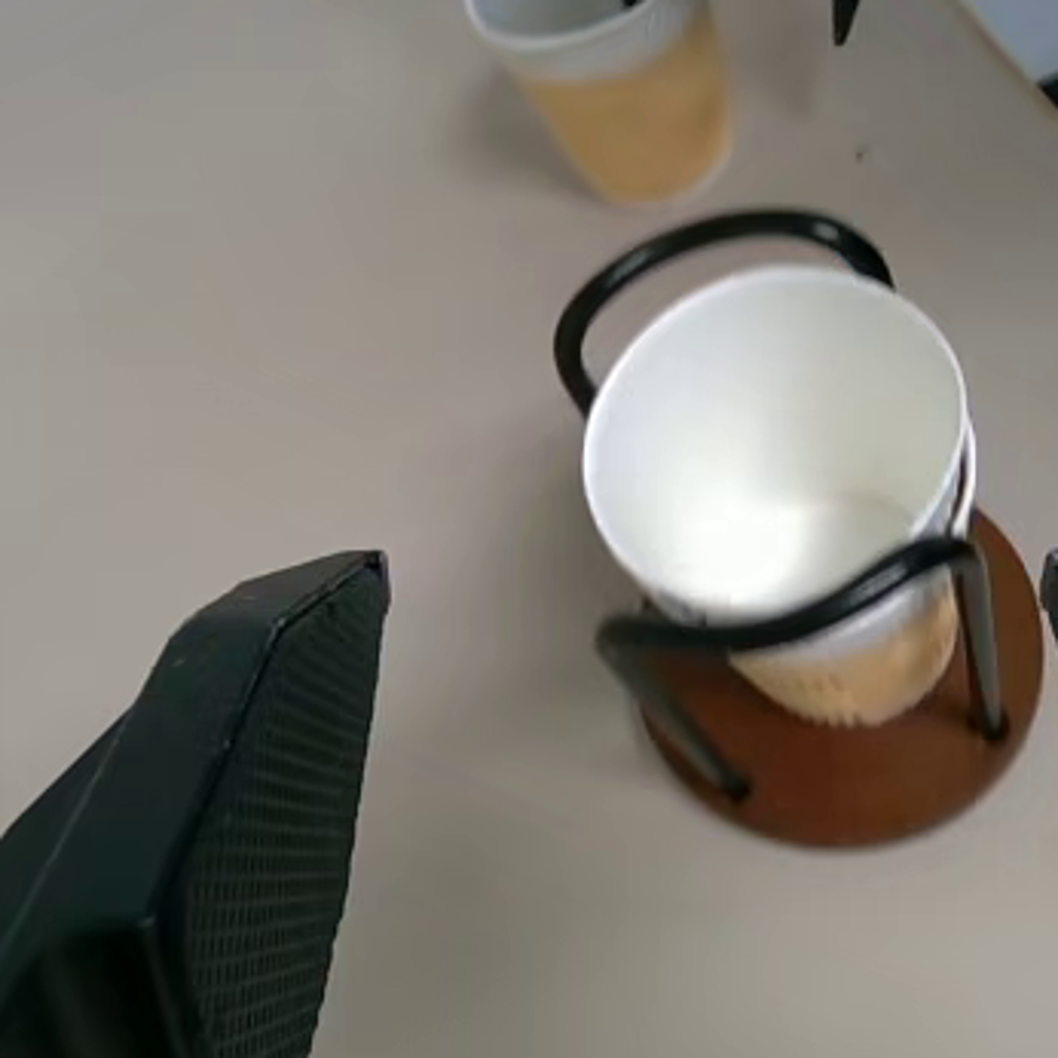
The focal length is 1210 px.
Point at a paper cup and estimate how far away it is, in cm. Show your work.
Pixel: (628, 81)
Edges: (506, 66), (713, 25)
Size in the image = sqrt((713 - 506)^2 + (66 - 25)^2) = 211 px
Real size: about 6.0 cm
Depth = focal length * real size / size in the image = 1210 * 6.0 / 211 = 34.4 cm
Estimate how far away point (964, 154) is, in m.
0.365
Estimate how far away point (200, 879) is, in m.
0.063
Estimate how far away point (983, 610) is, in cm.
23.0
